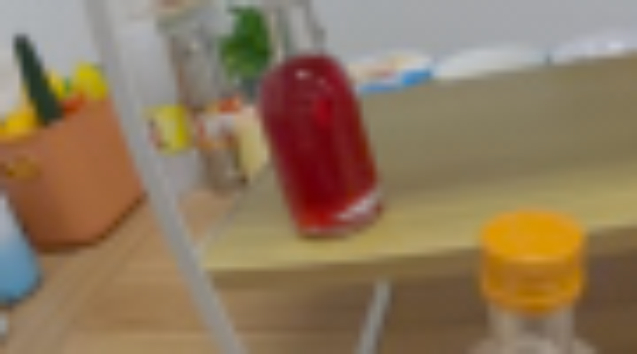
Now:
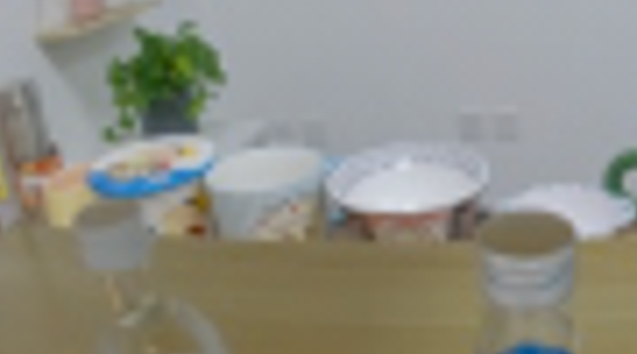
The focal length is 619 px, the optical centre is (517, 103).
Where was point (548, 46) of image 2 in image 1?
out of view
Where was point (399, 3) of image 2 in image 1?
out of view
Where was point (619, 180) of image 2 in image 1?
out of view
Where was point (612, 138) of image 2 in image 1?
out of view
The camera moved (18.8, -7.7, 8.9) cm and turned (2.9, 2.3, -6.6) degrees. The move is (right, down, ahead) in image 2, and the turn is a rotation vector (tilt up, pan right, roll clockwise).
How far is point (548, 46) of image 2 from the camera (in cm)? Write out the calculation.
Match in image 1: out of view, so can't triangulate
Depth ≈ 196.3 cm
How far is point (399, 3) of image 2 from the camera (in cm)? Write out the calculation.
Match in image 1: out of view, so can't triangulate
Depth ≈ 192.3 cm
